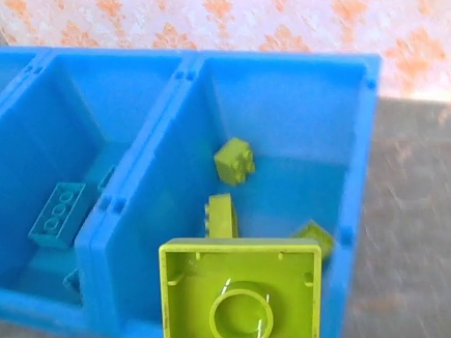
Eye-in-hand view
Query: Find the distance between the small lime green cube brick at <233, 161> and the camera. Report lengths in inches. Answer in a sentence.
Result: In camera coordinates, the small lime green cube brick at <233, 161> has a depth of 14.9 in.
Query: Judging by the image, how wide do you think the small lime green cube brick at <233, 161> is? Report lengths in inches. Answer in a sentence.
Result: For the small lime green cube brick at <233, 161>, the width is 1.6 in.
